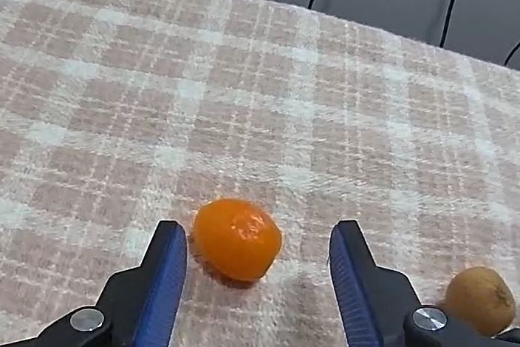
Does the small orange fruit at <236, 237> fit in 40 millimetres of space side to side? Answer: Yes
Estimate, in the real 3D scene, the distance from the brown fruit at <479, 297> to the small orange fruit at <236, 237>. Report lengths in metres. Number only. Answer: 0.086
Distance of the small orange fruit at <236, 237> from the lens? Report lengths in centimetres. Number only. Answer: 13.6
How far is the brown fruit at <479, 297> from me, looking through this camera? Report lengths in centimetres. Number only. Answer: 13.5
